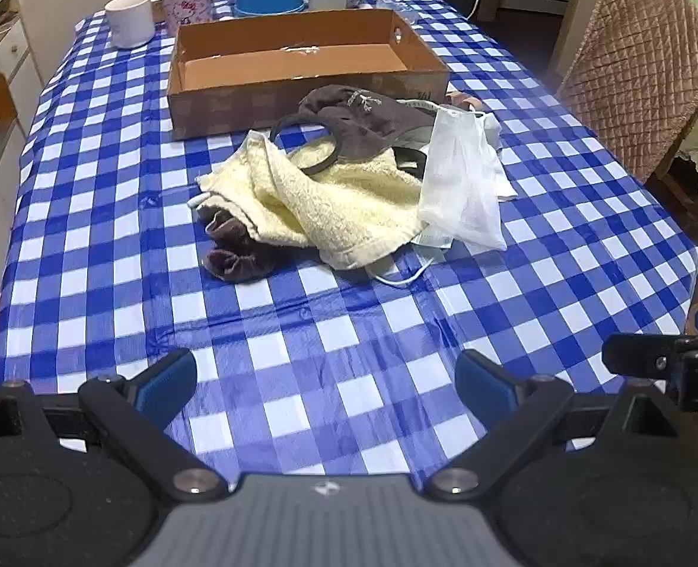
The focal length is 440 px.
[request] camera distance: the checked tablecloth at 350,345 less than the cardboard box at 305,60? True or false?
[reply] true
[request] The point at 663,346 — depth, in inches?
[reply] 5.8 in
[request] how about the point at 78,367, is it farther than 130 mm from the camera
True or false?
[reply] true
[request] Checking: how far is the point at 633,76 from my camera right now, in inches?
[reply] 34.7 in
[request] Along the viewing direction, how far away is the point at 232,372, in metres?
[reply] 0.322 m
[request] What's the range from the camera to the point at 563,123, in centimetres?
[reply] 56.5 cm
